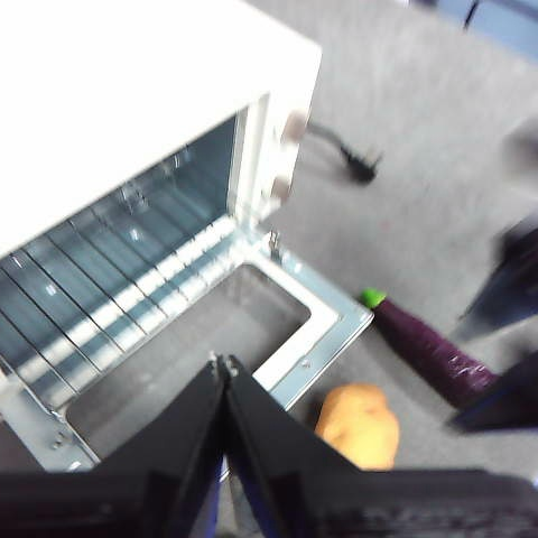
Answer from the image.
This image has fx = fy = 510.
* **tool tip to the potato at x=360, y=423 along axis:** 225 mm
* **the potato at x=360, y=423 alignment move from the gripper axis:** Right: 105 mm, then down: 180 mm
